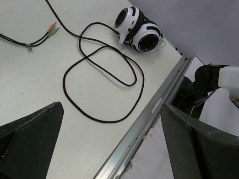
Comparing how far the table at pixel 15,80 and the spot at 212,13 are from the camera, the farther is the spot at 212,13.
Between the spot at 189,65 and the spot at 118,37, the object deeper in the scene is the spot at 189,65.
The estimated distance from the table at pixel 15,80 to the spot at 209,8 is 692 mm.
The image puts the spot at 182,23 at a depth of 736 mm.
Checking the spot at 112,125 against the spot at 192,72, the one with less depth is the spot at 112,125.
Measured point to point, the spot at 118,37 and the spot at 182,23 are 328 mm apart.
